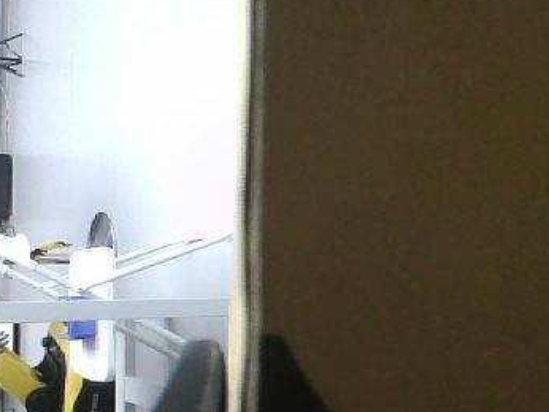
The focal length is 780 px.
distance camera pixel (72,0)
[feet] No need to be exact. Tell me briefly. I'd say 13 ft.
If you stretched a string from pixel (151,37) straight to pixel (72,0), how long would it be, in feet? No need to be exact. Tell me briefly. Approximately 4 ft.
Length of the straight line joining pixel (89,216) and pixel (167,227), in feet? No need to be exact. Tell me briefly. My estimate is 3 ft.
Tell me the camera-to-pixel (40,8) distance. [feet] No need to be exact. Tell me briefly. About 15 ft.
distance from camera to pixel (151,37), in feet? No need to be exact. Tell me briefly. 10 ft.
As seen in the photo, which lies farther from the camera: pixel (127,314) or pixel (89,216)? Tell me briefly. pixel (89,216)
